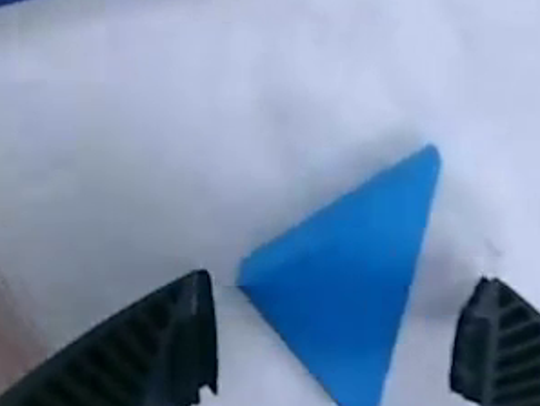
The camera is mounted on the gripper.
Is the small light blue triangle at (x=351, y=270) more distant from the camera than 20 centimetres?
no
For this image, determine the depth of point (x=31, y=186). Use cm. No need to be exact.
about 14 centimetres
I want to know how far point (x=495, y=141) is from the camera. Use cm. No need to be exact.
about 13 centimetres
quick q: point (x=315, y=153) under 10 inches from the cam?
yes
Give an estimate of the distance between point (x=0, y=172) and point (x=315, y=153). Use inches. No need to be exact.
about 2 inches
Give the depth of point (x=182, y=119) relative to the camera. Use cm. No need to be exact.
about 13 centimetres
